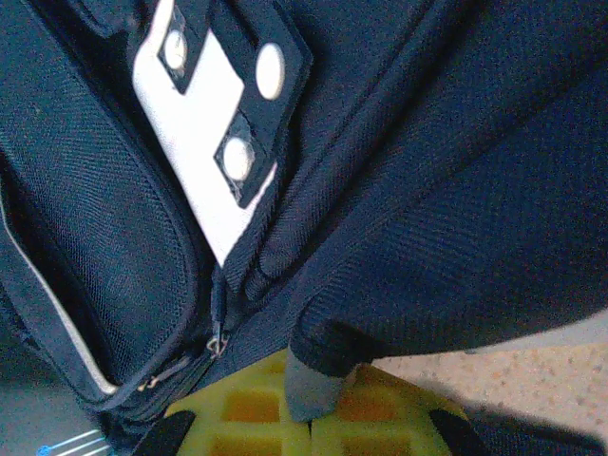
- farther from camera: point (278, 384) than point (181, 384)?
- no
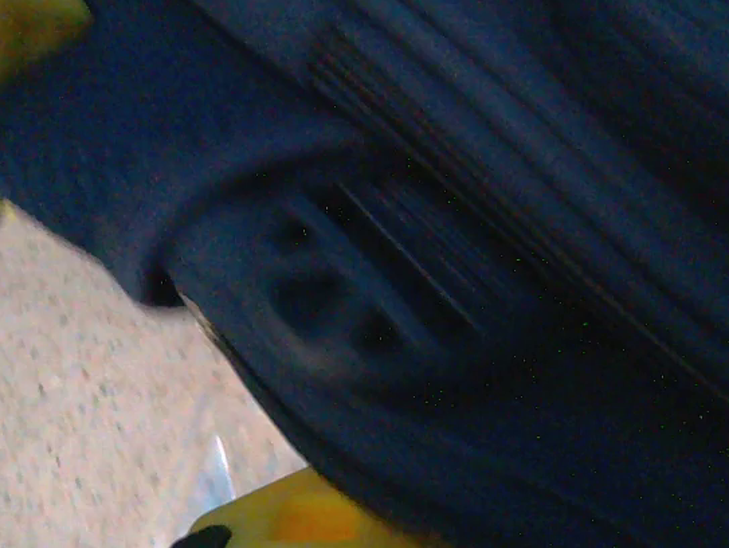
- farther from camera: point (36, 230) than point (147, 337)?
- yes
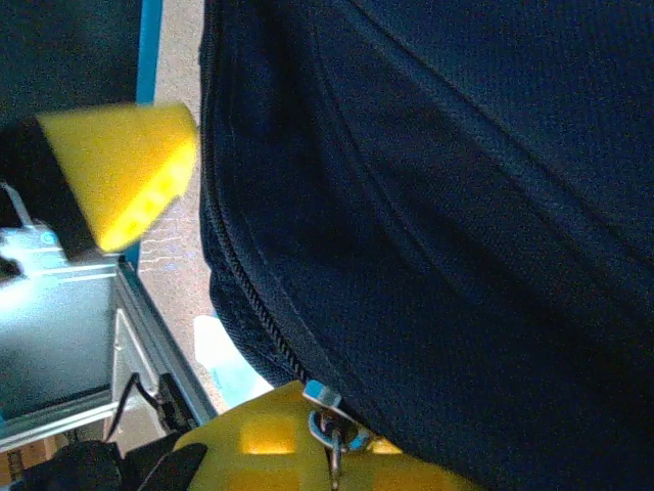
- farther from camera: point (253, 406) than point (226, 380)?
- no
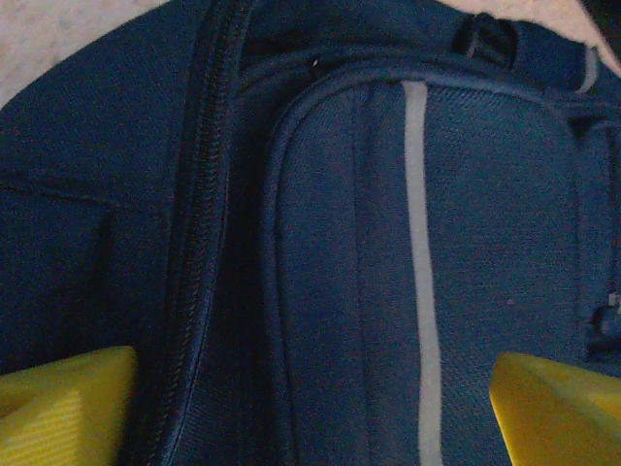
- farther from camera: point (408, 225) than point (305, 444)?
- yes
